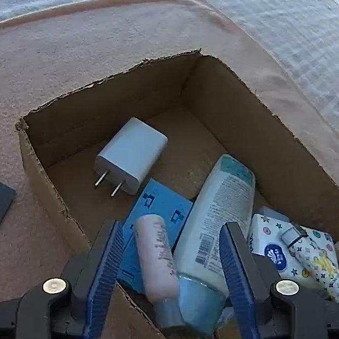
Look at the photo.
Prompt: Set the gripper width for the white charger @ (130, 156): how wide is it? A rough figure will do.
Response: Roughly 4 centimeters.

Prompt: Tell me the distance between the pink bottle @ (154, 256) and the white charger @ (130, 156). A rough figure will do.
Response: Roughly 7 centimeters.

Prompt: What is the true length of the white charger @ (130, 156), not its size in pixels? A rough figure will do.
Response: Roughly 5 centimeters.

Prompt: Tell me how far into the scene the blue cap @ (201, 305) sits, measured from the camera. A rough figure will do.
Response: Roughly 16 centimeters.

